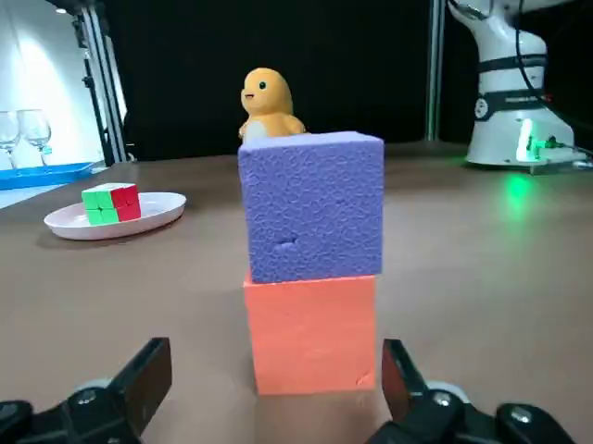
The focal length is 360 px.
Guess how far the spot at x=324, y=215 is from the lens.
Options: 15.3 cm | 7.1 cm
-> 15.3 cm
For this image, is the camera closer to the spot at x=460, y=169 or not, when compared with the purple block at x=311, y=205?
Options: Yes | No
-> No
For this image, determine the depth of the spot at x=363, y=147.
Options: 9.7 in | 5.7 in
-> 5.7 in
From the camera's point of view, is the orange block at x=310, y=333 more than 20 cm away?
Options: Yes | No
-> No
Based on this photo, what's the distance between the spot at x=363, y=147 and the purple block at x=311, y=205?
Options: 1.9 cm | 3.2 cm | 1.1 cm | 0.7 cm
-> 3.2 cm
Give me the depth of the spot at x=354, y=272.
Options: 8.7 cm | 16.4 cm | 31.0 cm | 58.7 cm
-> 16.4 cm
